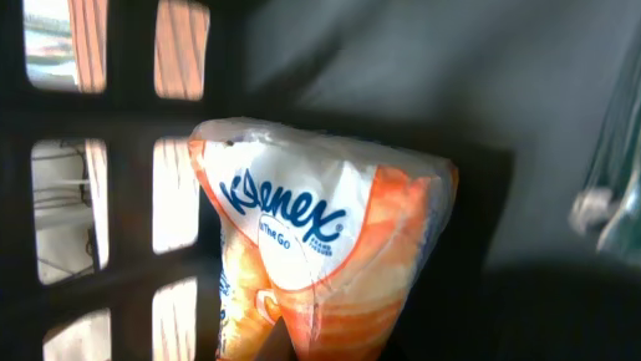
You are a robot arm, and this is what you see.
what is distance of the surface at (174, 161) to the camera
Roughly 9.0 centimetres.
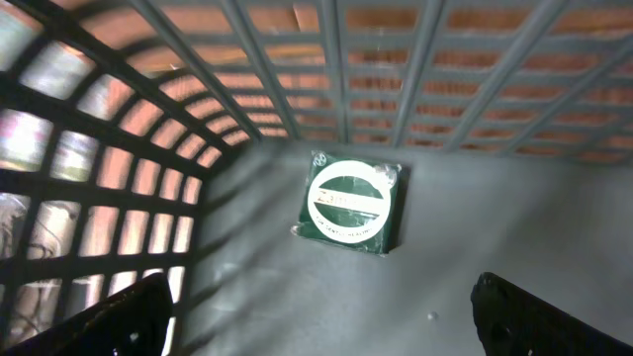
what is distance of the surface at (358, 284) to the camera
Roughly 23.6 centimetres.
